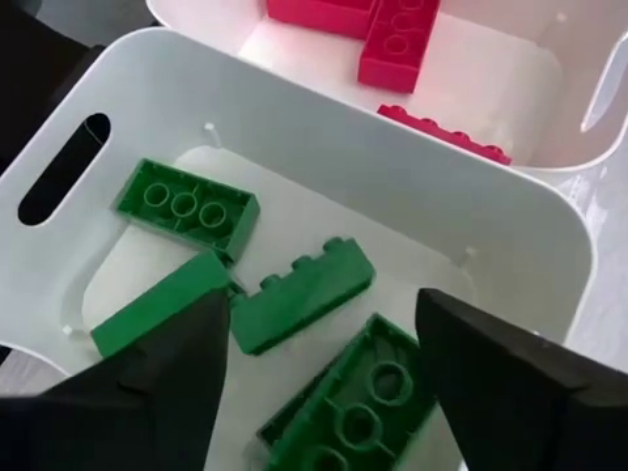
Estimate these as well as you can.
With a dark bar growing down from the image's top, would the red block at [403, 25] stay uncovered longer than the small green block at [202, 275]?
No
Which side of the small green block at [202, 275], left or right from the camera's view, is farther from the red block at [403, 25] for a hand to reach in?
Left
Which direction, right or left as seen by the camera, moves the small green block at [202, 275] horizontally farther from the red block at [403, 25]?
Left
